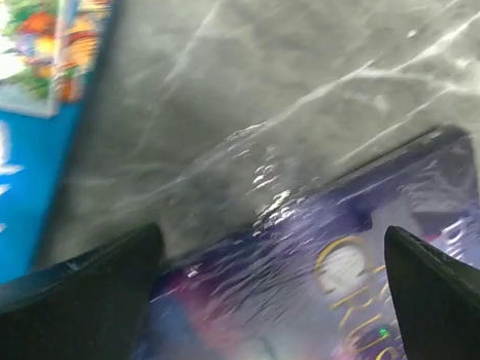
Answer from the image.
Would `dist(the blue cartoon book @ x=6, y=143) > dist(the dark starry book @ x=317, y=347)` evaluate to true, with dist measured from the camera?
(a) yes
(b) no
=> b
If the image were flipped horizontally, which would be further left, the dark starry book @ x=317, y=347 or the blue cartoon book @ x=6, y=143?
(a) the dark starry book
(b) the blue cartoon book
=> a
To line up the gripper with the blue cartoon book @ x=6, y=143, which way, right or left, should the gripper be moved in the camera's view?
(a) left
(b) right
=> a
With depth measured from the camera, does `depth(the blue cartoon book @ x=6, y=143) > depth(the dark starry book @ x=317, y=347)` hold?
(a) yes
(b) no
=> b
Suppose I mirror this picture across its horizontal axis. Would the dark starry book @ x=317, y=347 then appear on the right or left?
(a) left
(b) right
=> b
